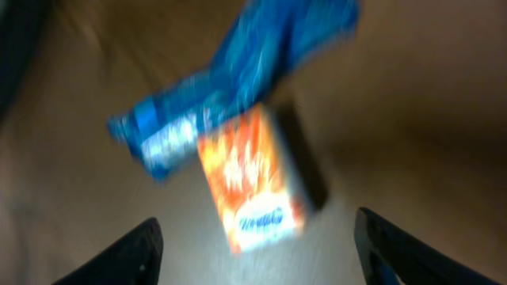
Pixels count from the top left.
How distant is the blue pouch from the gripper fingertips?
11 cm
